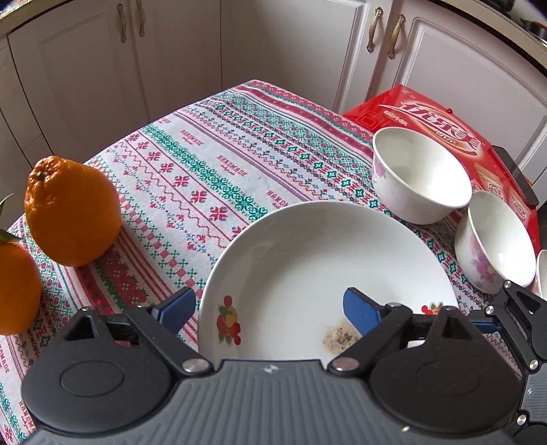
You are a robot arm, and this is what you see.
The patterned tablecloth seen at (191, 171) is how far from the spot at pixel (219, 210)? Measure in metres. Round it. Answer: 0.06 m
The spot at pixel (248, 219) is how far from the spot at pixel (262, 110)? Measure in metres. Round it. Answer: 0.18 m
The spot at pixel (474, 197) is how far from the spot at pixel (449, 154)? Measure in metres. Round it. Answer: 0.06 m
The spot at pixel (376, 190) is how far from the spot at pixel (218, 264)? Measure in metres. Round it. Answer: 0.16 m
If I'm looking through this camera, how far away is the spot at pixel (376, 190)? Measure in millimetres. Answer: 226 mm
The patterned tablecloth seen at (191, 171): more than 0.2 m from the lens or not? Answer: Yes
